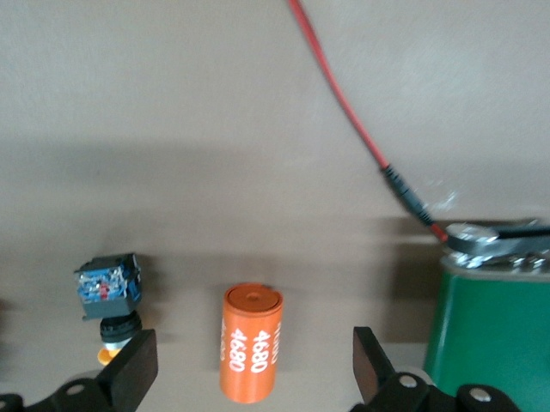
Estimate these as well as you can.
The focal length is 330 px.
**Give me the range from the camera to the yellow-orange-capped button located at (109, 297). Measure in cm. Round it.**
24

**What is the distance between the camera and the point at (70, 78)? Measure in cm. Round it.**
23

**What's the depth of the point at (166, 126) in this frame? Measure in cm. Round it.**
24

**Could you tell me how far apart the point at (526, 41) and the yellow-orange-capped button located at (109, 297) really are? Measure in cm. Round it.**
35

